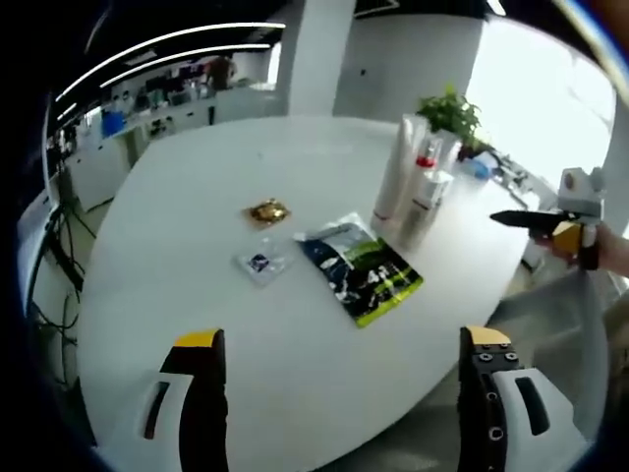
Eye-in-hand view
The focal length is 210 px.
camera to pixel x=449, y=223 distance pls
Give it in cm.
39.8 cm

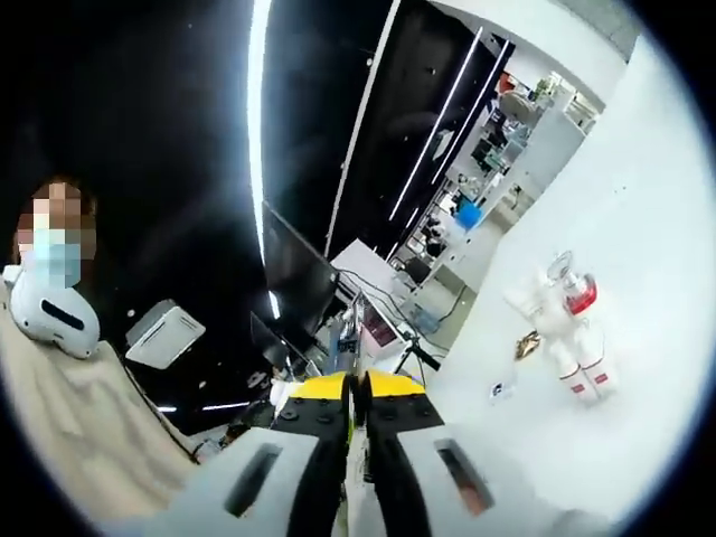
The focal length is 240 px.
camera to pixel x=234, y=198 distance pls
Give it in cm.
205.3 cm

